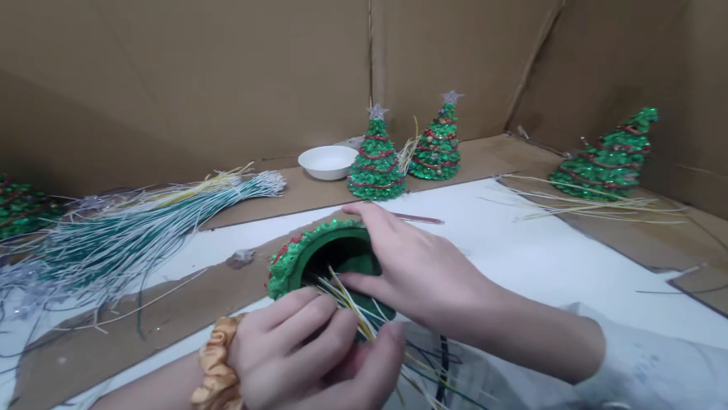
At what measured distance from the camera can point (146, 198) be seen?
44.1 cm

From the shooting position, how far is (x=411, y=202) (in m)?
0.44

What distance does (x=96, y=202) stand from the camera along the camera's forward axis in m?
0.44

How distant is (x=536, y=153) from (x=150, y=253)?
2.387 ft

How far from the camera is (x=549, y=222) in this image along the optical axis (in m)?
0.40

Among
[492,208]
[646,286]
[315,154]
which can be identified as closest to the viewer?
[646,286]

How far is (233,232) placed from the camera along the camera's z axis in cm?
39.2

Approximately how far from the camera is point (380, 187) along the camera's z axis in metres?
0.42

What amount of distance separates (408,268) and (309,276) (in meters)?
0.10

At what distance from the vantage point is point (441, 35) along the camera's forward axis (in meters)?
0.40

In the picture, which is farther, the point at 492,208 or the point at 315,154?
the point at 315,154

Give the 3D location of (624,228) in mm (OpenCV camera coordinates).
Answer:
(348, 38, 391)

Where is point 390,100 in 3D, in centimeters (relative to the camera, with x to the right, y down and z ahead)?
(5.0, -26.7, 47.0)

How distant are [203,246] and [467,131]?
0.61 m

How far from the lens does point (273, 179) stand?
0.44 metres

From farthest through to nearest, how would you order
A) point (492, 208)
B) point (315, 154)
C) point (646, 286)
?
point (315, 154)
point (492, 208)
point (646, 286)

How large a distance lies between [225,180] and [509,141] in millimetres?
626

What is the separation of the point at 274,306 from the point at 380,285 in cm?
7.1

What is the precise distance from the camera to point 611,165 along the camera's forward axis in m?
0.40

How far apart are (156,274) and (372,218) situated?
0.32m

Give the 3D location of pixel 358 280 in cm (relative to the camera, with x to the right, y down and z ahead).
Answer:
(-0.5, 7.2, 20.4)

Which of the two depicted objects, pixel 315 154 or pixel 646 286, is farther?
pixel 315 154
